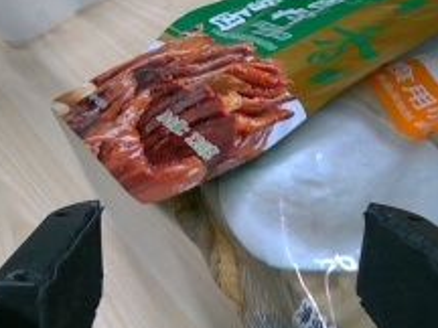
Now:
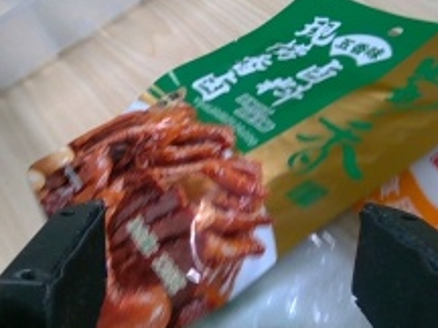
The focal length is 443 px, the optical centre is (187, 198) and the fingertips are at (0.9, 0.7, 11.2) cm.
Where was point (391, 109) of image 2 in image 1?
[400, 14]
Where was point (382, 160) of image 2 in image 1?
[394, 44]
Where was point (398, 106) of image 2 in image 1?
[406, 11]
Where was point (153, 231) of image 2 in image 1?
[182, 118]
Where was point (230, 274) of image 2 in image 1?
[262, 136]
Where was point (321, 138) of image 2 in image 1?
[336, 41]
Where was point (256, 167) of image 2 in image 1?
[277, 65]
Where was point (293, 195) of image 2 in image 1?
[314, 79]
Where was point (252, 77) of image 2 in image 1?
[265, 11]
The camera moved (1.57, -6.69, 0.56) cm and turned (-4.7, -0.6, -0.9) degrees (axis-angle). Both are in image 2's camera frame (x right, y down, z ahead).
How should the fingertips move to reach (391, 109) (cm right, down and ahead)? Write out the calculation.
In image 1: (400, 14)
Lens distortion: small
Without the rotation = (400, 14) rotated by (4.7, 0.6, 0.9) degrees = (417, -28)
Disparity in y = -28 - 109 = -137 px
Pixels from centre = -28 - 198 = -226 px
Depth = (focal length · move down - pixels from centre · move ahead) / disparity = (443 · (-6.69) - (-226) · 0.56) / (-137) = (-2963.67 - (-126.56)) / (-137) = -2837.11 / (-137) = 20.7 cm
Right of the camera = (x - centre x) · depth / focal length = (391 - 187) · 20.7 / 443 = 9.5 cm
Down from the camera = (y - centre y) · depth / focal length = (109 - 198) · 20.7 / 443 = -4.2 cm
From the fingertips = (right, down, depth) - fingertips = (9.5, -4.2, 20.7) - (0.9, 0.7, 11.2) = (8.6, -4.9, 9.5) cm
Is that point where the fingertips would close? no
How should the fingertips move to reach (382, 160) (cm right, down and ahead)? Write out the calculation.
In image 1: (394, 44)
Lens distortion: small
Without the rotation = (394, 44) rotated by (4.7, 0.6, 0.9) degrees = (409, 5)
Disparity in y = 5 - 160 = -155 px
Pixels from centre = 5 - 198 = -193 px
Depth = (focal length · move down - pixels from centre · move ahead) / disparity = (443 · (-6.69) - (-193) · 0.56) / (-155) = (-2963.67 - (-108.08)) / (-155) = -2855.59 / (-155) = 18.4 cm
Right of the camera = (x - centre x) · depth / focal length = (382 - 187) · 18.4 / 443 = 8.1 cm
Down from the camera = (y - centre y) · depth / focal length = (160 - 198) · 18.4 / 443 = -1.6 cm
From the fingertips = (right, down, depth) - fingertips = (8.1, -1.6, 18.4) - (0.9, 0.7, 11.2) = (7.2, -2.3, 7.2) cm
Is that point where the fingertips would close? no
